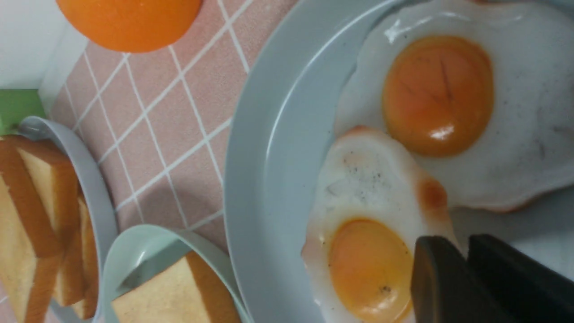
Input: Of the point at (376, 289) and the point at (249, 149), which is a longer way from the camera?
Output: The point at (249, 149).
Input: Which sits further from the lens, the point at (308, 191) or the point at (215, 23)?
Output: The point at (215, 23).
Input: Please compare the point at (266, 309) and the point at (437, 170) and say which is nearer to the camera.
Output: The point at (437, 170).
